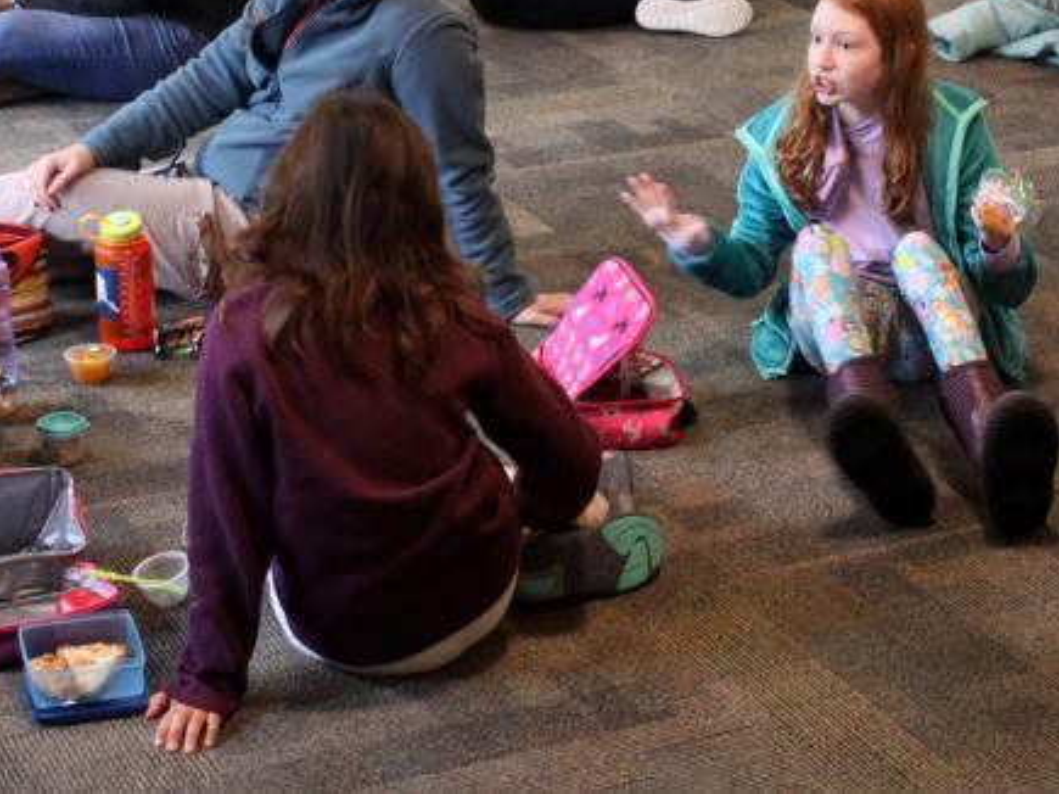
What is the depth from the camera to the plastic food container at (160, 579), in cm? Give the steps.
Edges: (164, 550), (164, 609)
Actual size across the view ~ 8.5 cm
Size in pixels = 609 - 550 = 59 px
Focal length ~ 2260 px
Depth = focal length * actual size / size in pixels = 2260 * 8.5 / 59 = 325.6 cm
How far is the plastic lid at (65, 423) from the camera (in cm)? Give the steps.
Edges: (34, 424), (89, 424)
Actual size across the view ~ 9.2 cm
Size in pixels = 89 - 34 = 55 px
Depth = focal length * actual size / size in pixels = 2260 * 9.2 / 55 = 378.0 cm
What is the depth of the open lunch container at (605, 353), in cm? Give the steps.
Edges: (570, 300), (679, 439)
Actual size across the view ~ 28.8 cm
Size in pixels = sqrt((679 - 570)**2 + (439 - 300)**2) = 177 px
Depth = focal length * actual size / size in pixels = 2260 * 28.8 / 177 = 367.7 cm
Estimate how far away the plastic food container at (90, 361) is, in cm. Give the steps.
Edges: (64, 357), (116, 357)
Actual size across the view ~ 9.2 cm
Size in pixels = 116 - 64 = 52 px
Depth = focal length * actual size / size in pixels = 2260 * 9.2 / 52 = 399.8 cm
